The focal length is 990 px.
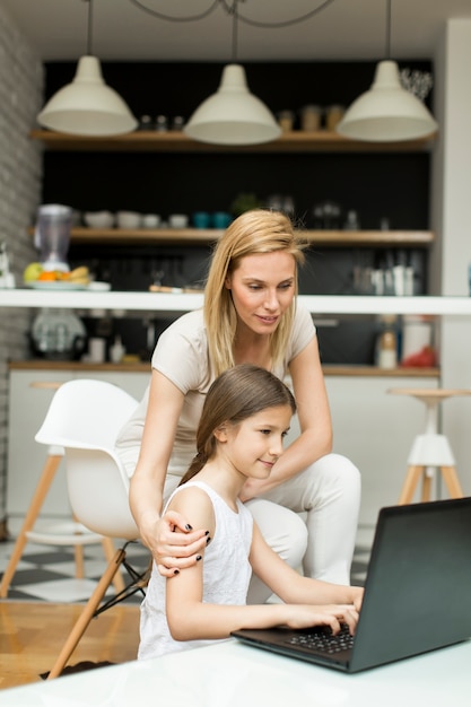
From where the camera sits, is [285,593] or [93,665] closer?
[285,593]

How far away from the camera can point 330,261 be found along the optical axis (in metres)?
6.03

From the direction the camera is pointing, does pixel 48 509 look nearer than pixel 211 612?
No

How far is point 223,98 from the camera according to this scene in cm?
435

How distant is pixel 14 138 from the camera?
17.4 ft

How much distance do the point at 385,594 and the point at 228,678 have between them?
7.8 inches

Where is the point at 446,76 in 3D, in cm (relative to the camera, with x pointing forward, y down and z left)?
(516, -145, -110)

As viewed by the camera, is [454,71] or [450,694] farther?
[454,71]

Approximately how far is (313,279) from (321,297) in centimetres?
317

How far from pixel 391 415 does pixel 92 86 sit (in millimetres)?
2118

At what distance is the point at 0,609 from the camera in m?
3.22

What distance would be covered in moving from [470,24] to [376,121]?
0.98 meters

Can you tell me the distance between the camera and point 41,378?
16.5 feet

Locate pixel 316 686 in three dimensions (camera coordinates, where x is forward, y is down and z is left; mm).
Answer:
(1005, 338, -83)

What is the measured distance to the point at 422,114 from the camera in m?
4.29

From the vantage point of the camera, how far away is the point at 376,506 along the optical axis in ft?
16.2

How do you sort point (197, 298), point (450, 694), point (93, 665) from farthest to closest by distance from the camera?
point (197, 298) > point (93, 665) > point (450, 694)

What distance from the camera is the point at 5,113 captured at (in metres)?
5.07

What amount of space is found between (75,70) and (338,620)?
523 centimetres

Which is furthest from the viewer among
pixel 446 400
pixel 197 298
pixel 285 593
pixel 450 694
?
pixel 446 400

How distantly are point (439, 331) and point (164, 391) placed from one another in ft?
11.4

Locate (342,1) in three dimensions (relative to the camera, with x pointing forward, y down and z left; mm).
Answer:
(4812, -1714, -523)

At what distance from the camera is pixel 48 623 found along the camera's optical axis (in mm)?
3016
